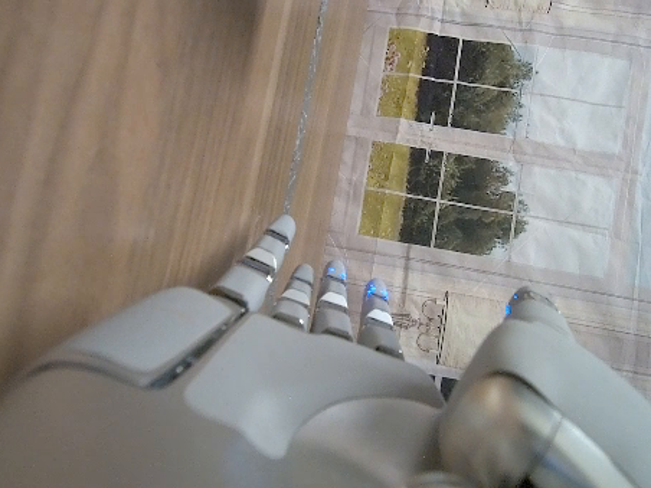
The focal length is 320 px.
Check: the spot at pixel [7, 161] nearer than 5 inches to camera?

Yes

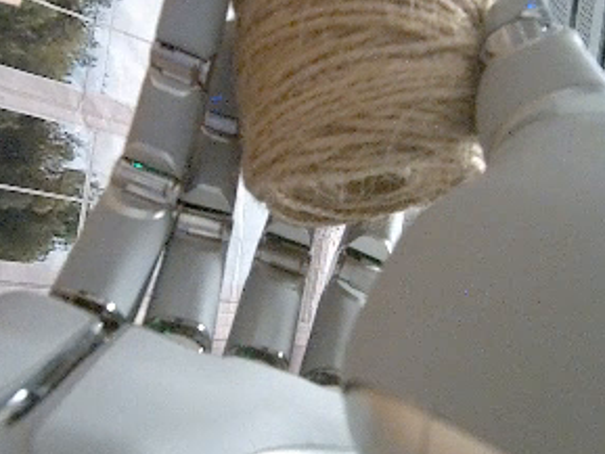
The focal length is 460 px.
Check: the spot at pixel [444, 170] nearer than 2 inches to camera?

No

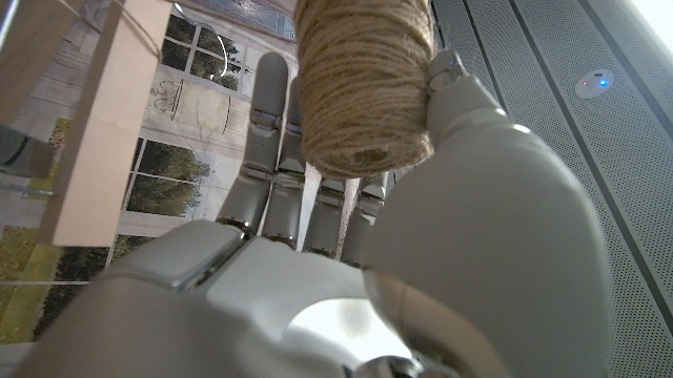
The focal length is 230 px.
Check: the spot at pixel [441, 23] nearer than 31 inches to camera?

No

